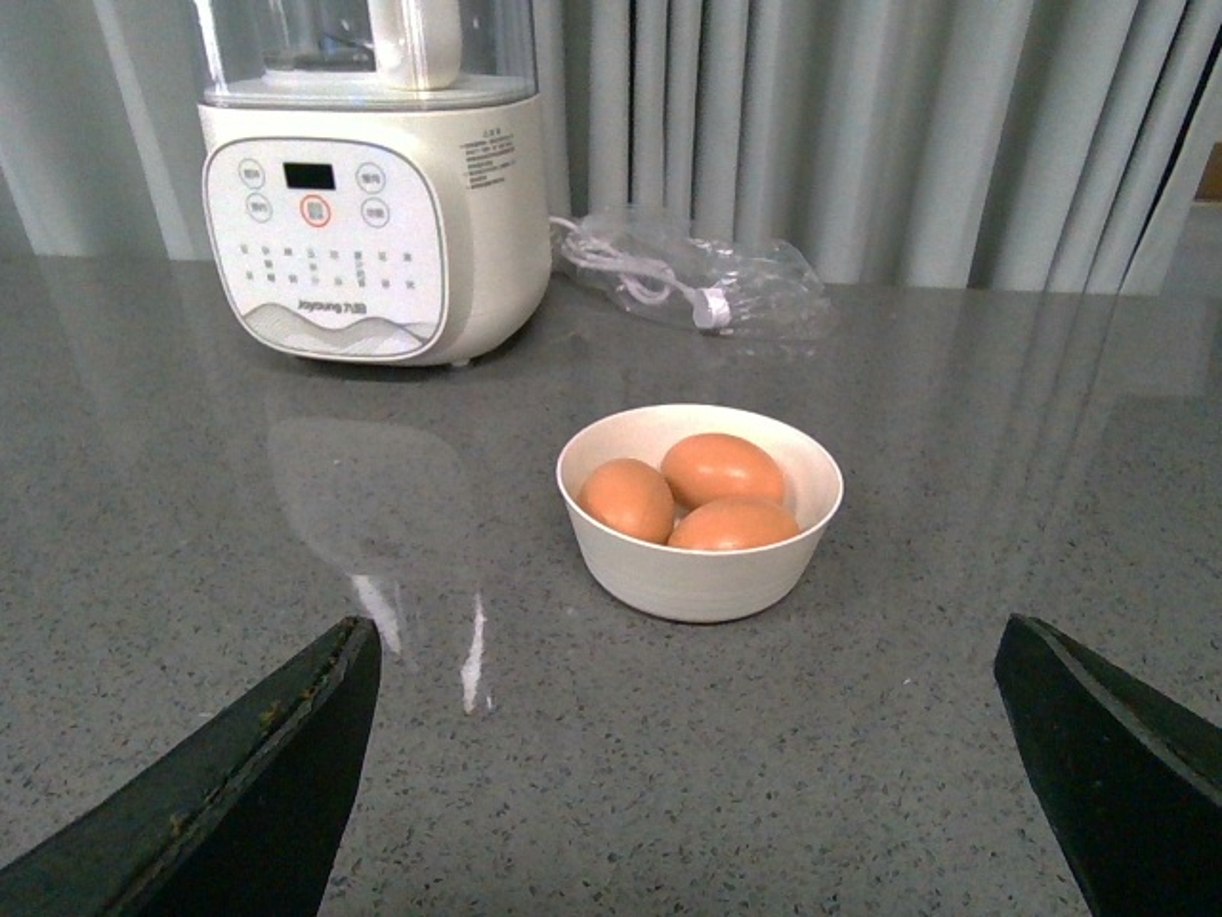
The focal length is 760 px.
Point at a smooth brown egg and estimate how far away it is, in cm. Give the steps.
Position in the image: (625, 495)
Edges: (589, 475), (673, 517)
Size in the image = sqrt((673 - 589)^2 + (517 - 475)^2) = 94 px
Physical size: about 4.0 cm
Depth = focal length * physical size / size in the image = 760 * 4.0 / 94 = 32.3 cm
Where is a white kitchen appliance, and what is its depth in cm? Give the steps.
Position in the image: (375, 199)
Edges: (203, 188), (542, 170)
Size in the image = sqrt((542 - 203)^2 + (188 - 170)^2) = 339 px
Physical size: about 20.7 cm
Depth = focal length * physical size / size in the image = 760 * 20.7 / 339 = 46.4 cm
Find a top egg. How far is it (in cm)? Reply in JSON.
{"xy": [707, 467], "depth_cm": 33.9}
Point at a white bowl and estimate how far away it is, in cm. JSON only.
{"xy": [701, 587], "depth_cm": 28.5}
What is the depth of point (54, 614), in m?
0.31
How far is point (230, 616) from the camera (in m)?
0.31
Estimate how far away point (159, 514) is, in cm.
37.0
